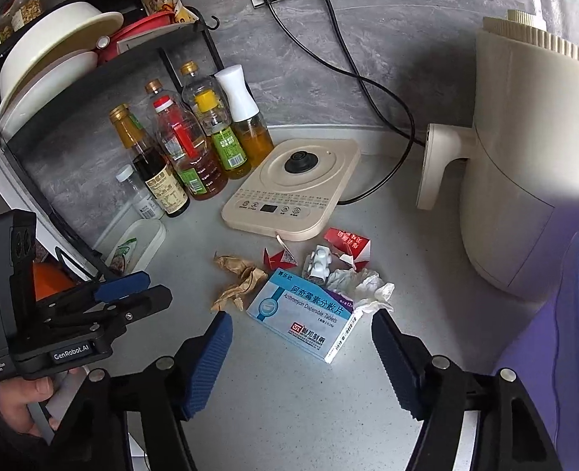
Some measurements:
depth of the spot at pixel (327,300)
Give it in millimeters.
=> 246 mm
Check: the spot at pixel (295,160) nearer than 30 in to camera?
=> yes
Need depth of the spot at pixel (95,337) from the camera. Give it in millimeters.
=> 108 mm
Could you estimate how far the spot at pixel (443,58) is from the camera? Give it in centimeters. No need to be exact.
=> 24 cm
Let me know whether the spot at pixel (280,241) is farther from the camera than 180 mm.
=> yes
